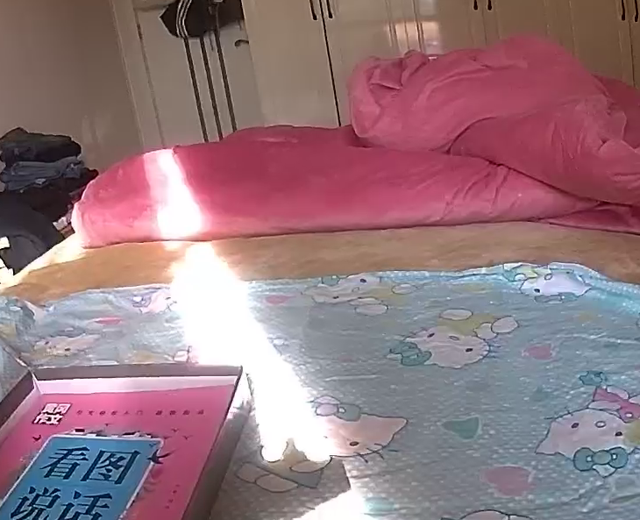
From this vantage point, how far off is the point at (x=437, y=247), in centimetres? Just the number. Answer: 73.5
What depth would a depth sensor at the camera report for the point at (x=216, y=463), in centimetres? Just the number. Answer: 33.9
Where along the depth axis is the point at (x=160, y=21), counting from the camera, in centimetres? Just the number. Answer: 323.2
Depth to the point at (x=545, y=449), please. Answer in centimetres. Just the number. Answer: 34.4
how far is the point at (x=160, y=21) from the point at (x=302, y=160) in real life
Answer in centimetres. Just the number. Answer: 283.2
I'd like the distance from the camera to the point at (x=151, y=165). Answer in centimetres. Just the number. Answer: 105.9
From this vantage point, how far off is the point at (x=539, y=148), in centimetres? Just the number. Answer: 75.8
